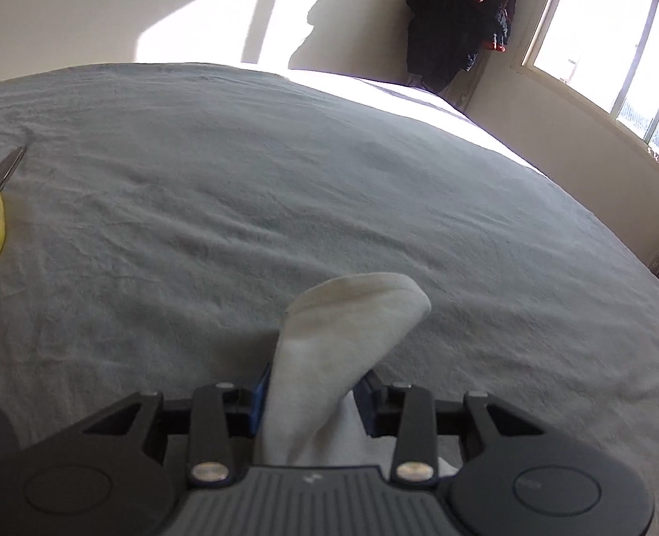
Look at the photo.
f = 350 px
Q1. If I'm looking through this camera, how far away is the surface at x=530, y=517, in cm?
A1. About 4.3 centimetres

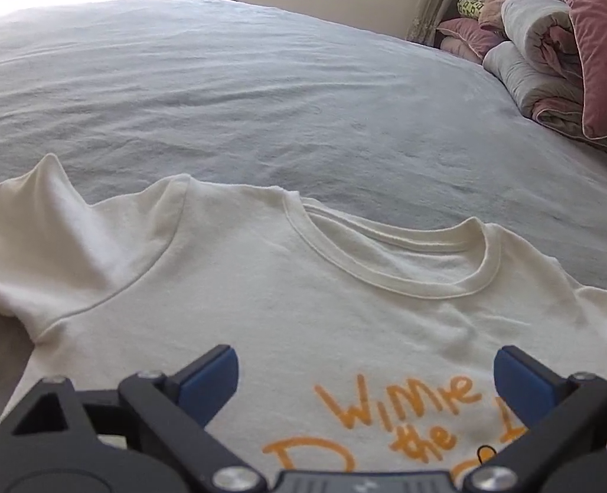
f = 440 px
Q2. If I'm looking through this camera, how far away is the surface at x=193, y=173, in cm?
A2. About 30.7 centimetres

